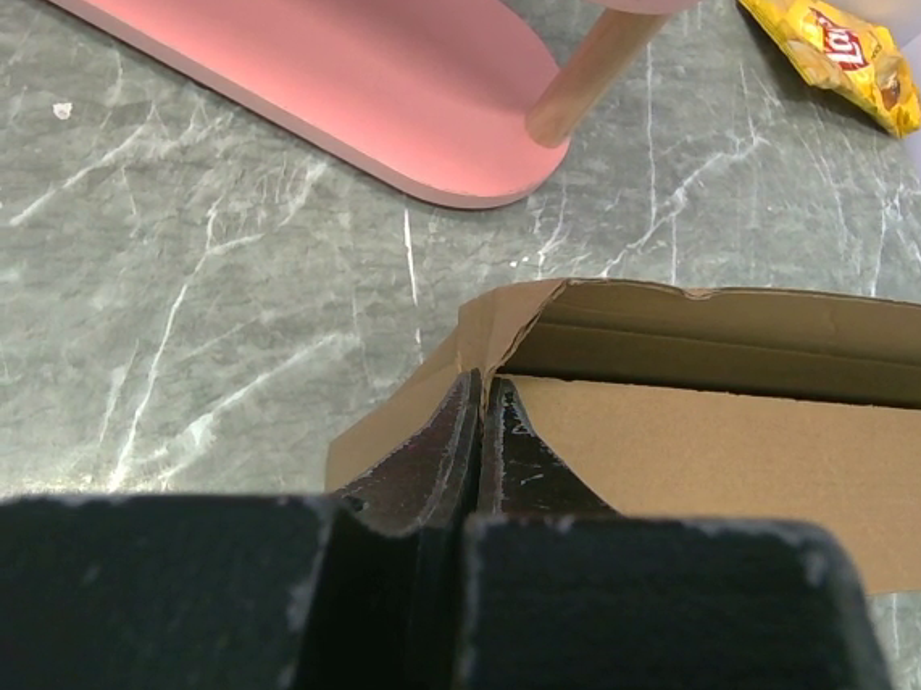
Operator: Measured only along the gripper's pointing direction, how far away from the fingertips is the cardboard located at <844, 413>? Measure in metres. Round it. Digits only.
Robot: 0.03
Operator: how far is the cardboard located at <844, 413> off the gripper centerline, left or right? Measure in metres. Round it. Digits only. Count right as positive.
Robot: +0.12
